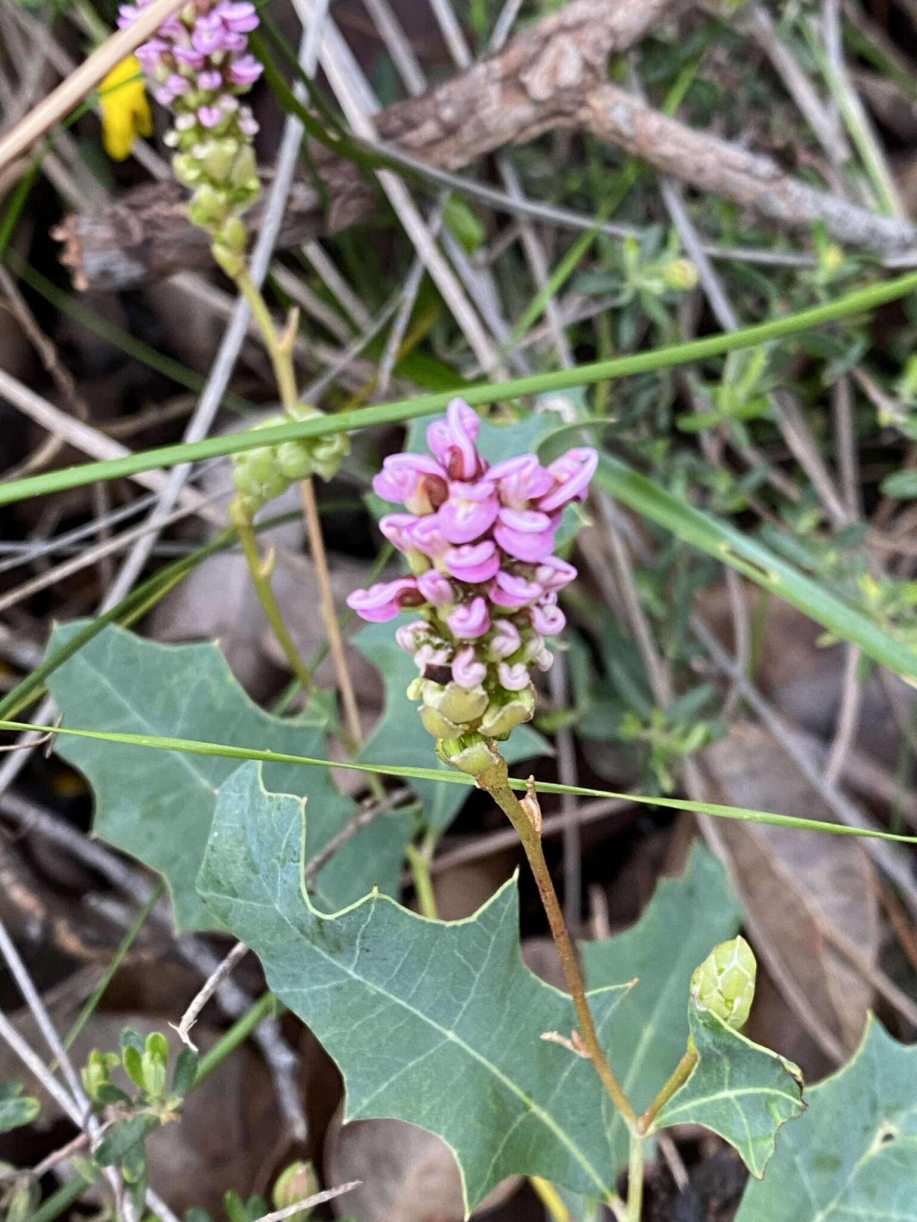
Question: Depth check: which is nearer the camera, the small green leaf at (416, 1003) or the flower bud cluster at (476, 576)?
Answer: the flower bud cluster

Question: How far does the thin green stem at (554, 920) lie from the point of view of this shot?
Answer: 17.5 centimetres

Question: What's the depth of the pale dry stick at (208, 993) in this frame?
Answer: 19.4 centimetres

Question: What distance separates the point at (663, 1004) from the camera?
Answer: 24.6 centimetres

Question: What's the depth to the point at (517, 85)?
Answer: 27.1 centimetres

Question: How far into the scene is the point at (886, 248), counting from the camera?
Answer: 28.6 centimetres

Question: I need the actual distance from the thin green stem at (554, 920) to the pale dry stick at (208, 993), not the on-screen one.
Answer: 5.0 centimetres

